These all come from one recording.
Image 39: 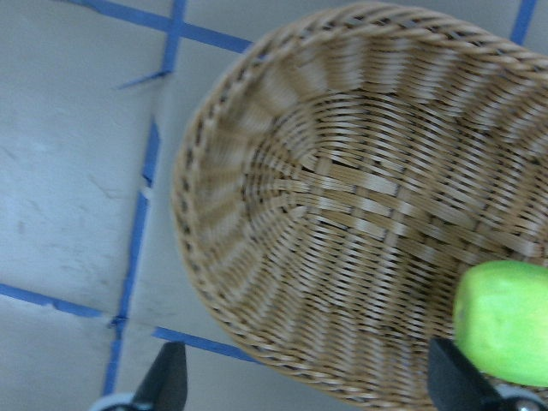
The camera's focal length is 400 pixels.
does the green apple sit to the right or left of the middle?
Right.

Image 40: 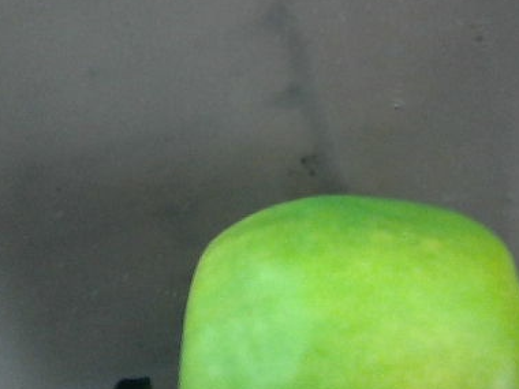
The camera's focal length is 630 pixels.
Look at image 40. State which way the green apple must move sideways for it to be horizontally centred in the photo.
Left.

